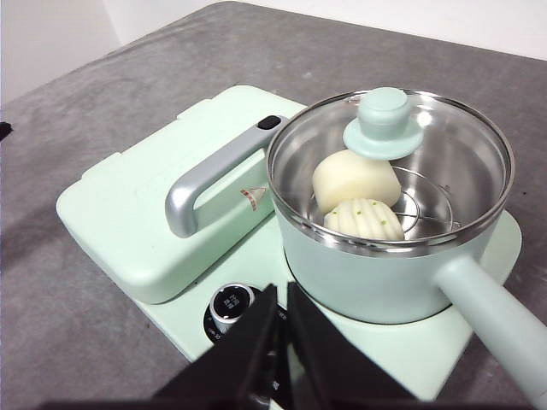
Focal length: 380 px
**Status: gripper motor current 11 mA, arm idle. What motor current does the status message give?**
11 mA

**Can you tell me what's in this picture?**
A pale green toy-like cooking set sits on a grey surface, with a pot holding two cream-coloured food pieces, a silver handle and a dark gripper at the bottom edge.

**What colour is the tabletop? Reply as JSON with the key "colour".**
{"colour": "grey"}

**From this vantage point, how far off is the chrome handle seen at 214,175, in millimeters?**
303

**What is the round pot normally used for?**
Cooking food

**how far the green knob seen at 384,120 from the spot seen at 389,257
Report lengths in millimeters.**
81

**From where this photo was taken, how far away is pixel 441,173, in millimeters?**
306

